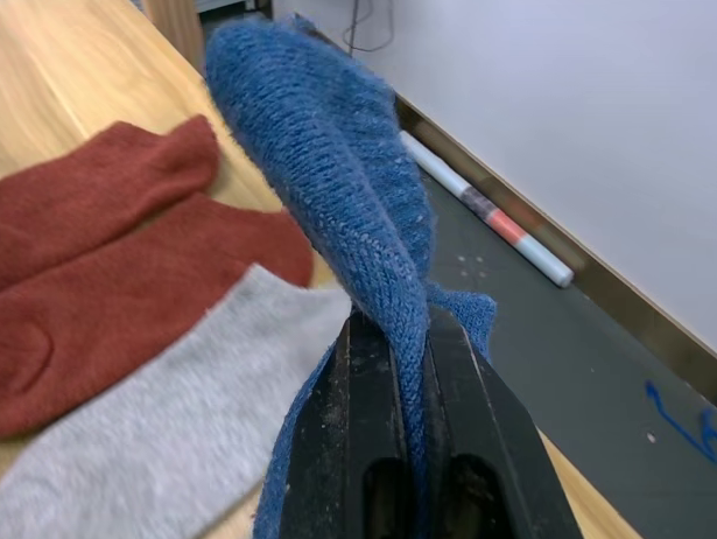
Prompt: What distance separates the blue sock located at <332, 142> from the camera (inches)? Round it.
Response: 3 inches.

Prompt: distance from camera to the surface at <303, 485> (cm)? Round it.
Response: 6 centimetres.

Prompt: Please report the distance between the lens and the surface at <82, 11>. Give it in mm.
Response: 417 millimetres.

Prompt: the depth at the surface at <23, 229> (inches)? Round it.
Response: 10 inches.

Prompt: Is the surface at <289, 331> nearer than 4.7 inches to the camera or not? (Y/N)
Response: N.

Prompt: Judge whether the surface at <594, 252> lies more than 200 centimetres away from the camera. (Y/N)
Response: N.

